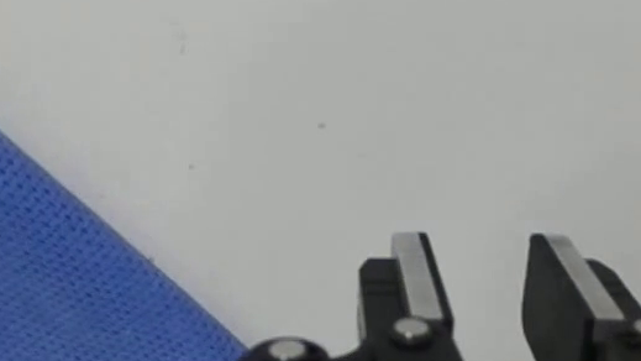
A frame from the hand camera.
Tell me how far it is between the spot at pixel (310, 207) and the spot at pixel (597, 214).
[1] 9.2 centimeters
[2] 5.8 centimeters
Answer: 1
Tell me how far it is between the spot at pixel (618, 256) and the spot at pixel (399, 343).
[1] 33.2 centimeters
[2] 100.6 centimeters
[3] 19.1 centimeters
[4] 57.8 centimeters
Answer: 3
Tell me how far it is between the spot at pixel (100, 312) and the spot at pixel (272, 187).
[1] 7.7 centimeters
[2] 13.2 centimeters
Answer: 1
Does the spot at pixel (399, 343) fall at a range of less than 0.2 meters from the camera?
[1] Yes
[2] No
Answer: 1
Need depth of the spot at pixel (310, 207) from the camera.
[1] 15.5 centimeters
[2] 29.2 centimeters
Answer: 2
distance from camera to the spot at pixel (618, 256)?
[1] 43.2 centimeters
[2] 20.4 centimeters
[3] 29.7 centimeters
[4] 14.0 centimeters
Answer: 3
